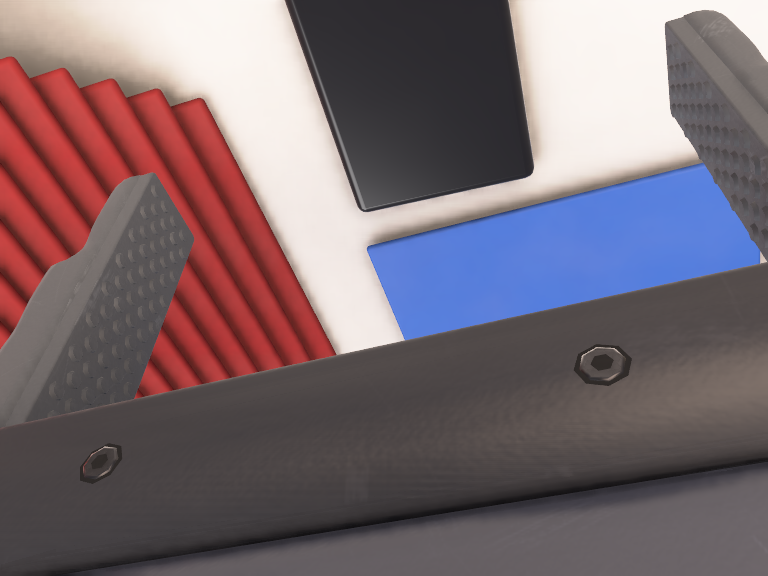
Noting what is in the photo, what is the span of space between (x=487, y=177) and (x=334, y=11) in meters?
0.080

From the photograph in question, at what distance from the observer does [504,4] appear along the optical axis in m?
0.217

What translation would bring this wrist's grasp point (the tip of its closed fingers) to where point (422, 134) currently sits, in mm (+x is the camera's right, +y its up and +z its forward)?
(9, 22, 93)

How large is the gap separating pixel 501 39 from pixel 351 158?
6.6 centimetres

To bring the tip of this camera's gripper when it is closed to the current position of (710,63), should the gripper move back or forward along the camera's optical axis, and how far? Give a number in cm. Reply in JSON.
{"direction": "back", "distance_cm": 3.5}

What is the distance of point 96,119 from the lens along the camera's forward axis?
0.234 m

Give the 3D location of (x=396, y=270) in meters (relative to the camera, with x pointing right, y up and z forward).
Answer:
(0.005, 0.007, 0.288)

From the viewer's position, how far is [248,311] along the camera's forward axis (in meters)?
0.294

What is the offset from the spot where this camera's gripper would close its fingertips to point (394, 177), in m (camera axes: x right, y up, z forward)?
(0.000, 0.009, 0.105)

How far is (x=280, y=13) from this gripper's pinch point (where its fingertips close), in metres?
0.101

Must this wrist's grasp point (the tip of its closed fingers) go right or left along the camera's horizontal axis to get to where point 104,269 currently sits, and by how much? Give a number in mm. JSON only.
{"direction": "left", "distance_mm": 56}

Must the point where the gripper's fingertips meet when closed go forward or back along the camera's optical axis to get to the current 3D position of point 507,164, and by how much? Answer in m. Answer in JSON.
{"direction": "forward", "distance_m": 0.100}

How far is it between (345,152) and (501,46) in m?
0.065

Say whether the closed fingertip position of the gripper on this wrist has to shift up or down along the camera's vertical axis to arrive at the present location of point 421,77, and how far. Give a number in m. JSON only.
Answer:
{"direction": "up", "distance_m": 0.038}

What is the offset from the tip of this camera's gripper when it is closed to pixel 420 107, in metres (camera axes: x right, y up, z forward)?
(0.008, 0.030, 0.086)

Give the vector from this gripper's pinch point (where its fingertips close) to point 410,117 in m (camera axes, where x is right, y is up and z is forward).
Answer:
(0.005, 0.027, 0.089)

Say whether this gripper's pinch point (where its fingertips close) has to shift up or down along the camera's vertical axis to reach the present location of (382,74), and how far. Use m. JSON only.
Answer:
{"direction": "up", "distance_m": 0.039}

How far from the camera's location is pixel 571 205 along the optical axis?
0.266 meters

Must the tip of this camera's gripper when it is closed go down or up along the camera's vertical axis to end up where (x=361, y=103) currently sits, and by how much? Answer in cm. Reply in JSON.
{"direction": "up", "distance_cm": 3.1}

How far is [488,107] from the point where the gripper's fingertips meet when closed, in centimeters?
9.6
